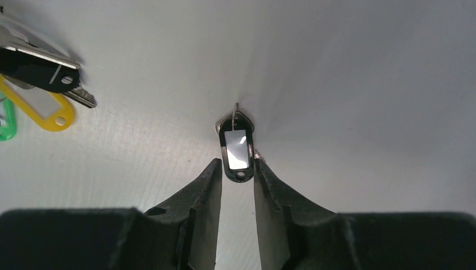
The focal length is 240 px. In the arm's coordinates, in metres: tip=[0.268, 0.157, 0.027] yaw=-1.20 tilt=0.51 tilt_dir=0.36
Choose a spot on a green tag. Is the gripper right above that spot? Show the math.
Green tag: pixel (7, 112)
Where the gripper would land: (237, 151)
Gap right in the picture ≈ -0.147 m
Gap up in the picture ≈ 0.027 m
Picture right, in the arm's axes = (cos(yaw), sin(yaw)) = (cos(-1.20), sin(-1.20)) = (0.362, -0.932)
Picture up, in the arm's axes = (-sin(yaw), cos(yaw)) = (0.932, 0.362)
Move = gap right · picture right + gap up · picture up = -0.147 · (0.362, -0.932) + 0.027 · (0.932, 0.362) = (-0.028, 0.147) m
New position = tip + move = (0.268, 0.157) + (-0.028, 0.147) = (0.240, 0.304) m
Distance to move = √((-0.028)² + 0.147²) = 0.150 m
Lined up (within 0.02 m)? 0.150 ≥ 0.02, so no
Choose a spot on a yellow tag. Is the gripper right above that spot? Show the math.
Yellow tag: pixel (45, 106)
Where the gripper would land: (237, 151)
Gap right in the picture ≈ -0.122 m
Gap up in the picture ≈ 0.031 m
Picture right, in the arm's axes = (cos(yaw), sin(yaw)) = (cos(-1.20), sin(-1.20)) = (0.362, -0.932)
Picture up, in the arm's axes = (-sin(yaw), cos(yaw)) = (0.932, 0.362)
Move = gap right · picture right + gap up · picture up = -0.122 · (0.362, -0.932) + 0.031 · (0.932, 0.362) = (-0.015, 0.125) m
New position = tip + move = (0.268, 0.157) + (-0.015, 0.125) = (0.253, 0.282) m
Distance to move = √((-0.015)² + 0.125²) = 0.126 m
Lined up (within 0.02 m)? 0.126 ≥ 0.02, so no
